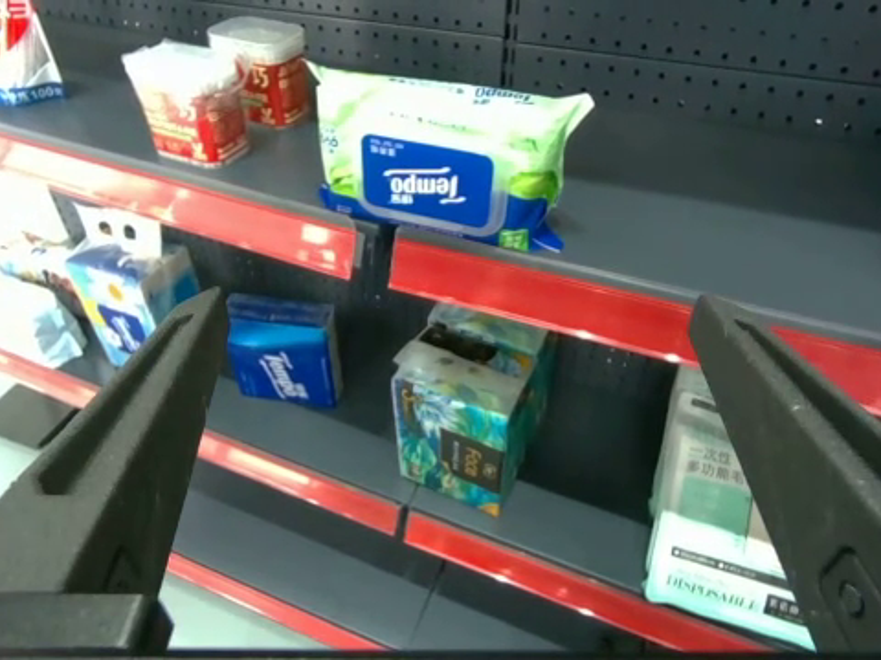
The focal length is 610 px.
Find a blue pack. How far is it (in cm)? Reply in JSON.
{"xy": [281, 340], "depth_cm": 72.3}
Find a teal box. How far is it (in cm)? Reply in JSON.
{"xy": [131, 286], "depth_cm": 70.5}
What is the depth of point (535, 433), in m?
0.775
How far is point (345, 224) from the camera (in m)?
0.449
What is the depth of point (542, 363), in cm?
66.2
